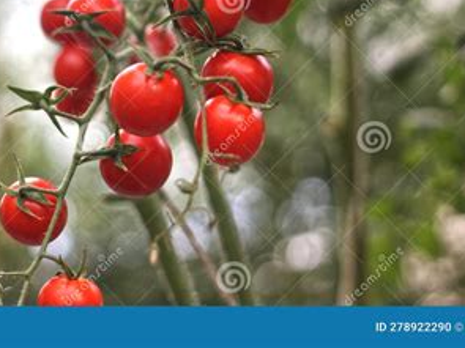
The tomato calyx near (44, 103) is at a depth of 46.4 centimeters.
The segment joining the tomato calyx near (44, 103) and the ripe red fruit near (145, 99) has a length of 3.8 centimeters.
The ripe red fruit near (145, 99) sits 47.6 centimeters from the camera.
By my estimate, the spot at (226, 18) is 49.8 centimeters from the camera.
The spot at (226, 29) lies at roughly 50.4 centimeters from the camera.
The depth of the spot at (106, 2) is 52.8 centimeters.
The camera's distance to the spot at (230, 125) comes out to 49.0 centimeters.
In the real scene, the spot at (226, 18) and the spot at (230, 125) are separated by 4.1 centimeters, point to point.
